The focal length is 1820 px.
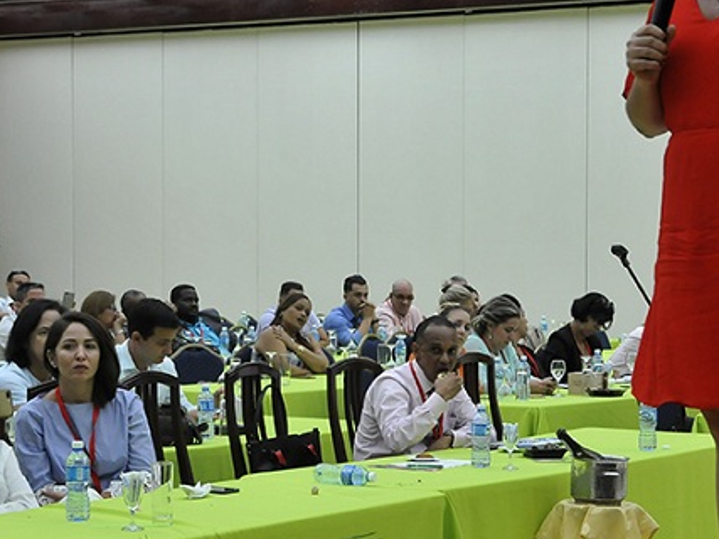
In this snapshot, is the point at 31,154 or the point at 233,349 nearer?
the point at 233,349

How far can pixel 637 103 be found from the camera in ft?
8.85

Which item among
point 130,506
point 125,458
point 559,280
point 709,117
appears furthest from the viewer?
point 559,280

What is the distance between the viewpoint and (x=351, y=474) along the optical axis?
458 cm

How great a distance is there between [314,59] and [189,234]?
2123 mm

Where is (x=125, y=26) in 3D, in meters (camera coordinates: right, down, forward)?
(-2.16, -2.25, 16.83)

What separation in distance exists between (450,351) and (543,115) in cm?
939

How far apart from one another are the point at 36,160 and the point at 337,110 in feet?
11.3

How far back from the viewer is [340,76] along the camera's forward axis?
1634cm

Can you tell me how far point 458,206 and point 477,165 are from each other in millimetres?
392

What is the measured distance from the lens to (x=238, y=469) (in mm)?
5871

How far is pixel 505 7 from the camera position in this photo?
1525 centimetres

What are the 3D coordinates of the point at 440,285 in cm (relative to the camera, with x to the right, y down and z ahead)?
(70, 14, 1580)

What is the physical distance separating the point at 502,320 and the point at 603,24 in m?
6.91

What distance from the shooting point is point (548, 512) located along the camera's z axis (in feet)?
15.6

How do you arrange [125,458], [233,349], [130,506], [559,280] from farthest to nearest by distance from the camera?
[559,280] > [233,349] > [125,458] > [130,506]

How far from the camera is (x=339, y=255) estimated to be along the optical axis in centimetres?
1640

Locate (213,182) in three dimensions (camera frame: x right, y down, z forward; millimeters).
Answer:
(-1372, -813, 17071)

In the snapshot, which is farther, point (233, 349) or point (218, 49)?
point (218, 49)

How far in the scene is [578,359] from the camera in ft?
30.7

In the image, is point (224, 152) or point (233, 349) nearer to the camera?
point (233, 349)

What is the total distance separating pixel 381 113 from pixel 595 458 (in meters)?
11.7

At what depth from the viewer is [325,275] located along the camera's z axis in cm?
1645
